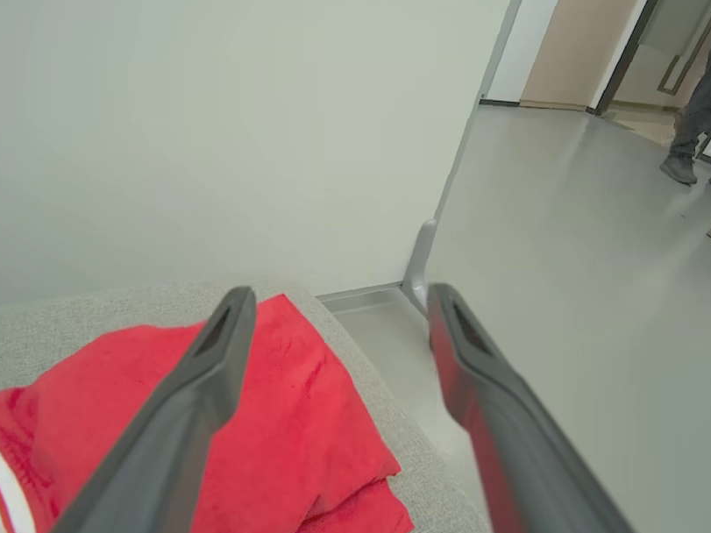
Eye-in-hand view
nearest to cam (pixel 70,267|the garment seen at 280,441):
The garment seen at 280,441.
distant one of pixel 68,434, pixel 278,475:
Pixel 278,475.
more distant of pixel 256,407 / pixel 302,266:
Pixel 302,266.
